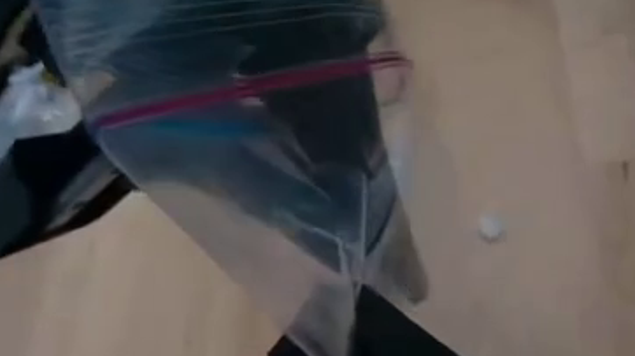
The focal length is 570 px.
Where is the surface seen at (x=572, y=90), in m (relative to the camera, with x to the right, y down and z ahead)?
(0.171, -0.058, 0.390)

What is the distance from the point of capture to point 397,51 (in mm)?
466

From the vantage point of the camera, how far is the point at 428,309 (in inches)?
13.75

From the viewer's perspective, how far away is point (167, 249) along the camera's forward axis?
0.457 meters

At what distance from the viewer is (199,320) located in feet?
1.345

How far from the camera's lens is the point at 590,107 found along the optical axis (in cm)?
37.8

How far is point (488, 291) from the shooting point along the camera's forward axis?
34.1 cm

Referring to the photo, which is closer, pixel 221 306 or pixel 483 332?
pixel 483 332

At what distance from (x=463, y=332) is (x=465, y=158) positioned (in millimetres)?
121

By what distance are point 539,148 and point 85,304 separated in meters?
0.370

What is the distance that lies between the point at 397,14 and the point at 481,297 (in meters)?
0.259

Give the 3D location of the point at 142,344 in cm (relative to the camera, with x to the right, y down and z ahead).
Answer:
(-13.2, 12.6, 41.7)

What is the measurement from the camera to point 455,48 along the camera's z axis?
0.447 metres

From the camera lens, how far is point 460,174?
389mm

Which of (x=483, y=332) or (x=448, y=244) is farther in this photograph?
(x=448, y=244)

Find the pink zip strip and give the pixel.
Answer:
[242, 90]

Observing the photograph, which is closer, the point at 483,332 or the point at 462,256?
the point at 483,332

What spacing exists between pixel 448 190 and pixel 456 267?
0.185 ft
